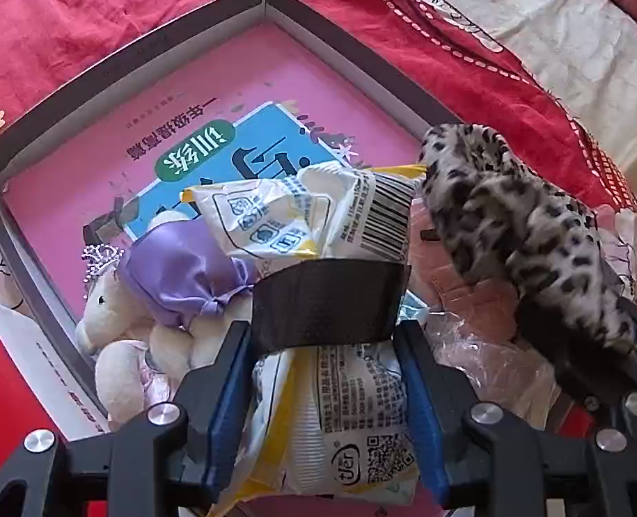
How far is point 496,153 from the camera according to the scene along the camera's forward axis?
125mm

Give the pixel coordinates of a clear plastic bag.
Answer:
[478, 356]

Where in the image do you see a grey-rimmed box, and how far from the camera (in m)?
(123, 64), 0.213 m

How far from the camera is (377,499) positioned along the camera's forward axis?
0.15m

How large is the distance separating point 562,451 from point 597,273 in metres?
0.06

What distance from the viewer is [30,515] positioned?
50mm

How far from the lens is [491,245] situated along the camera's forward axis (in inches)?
4.62

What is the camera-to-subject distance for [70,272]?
0.19 metres

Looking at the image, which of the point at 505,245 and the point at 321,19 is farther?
the point at 321,19

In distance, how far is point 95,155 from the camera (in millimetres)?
210

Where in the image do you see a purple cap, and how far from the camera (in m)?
(179, 280), 0.127 m

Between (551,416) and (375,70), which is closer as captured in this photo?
(551,416)

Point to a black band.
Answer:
[325,304]

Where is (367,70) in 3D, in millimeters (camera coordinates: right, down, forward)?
(30, -115, 243)

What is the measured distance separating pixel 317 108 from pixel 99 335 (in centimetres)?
17.5

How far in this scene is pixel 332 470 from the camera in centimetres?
9.1

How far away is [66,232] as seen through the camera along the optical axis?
19.5 cm

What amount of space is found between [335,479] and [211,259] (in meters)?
0.07

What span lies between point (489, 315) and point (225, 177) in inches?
5.78

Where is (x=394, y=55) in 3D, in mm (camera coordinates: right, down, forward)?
(52, -138, 266)

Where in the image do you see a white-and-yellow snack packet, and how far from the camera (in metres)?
(332,426), 0.092 metres

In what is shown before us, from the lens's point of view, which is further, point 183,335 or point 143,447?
point 183,335
